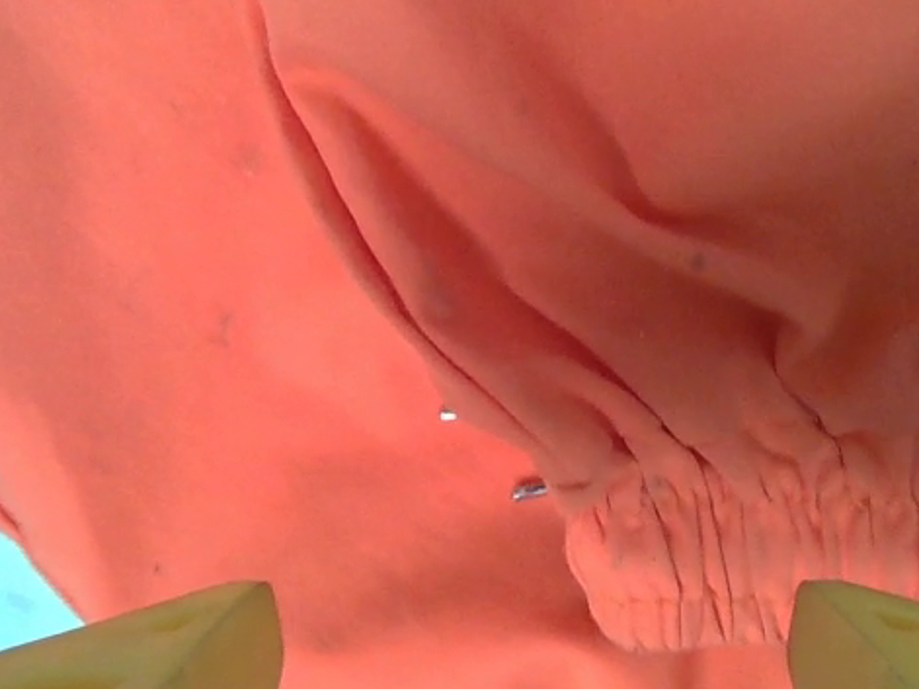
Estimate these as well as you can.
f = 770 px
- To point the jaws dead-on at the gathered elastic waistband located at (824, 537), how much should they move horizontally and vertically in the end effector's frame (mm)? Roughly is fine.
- You'd move 53 millimeters right and 22 millimeters down.
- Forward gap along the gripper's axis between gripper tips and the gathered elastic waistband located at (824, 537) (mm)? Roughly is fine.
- The gathered elastic waistband located at (824, 537): 40 millimeters.
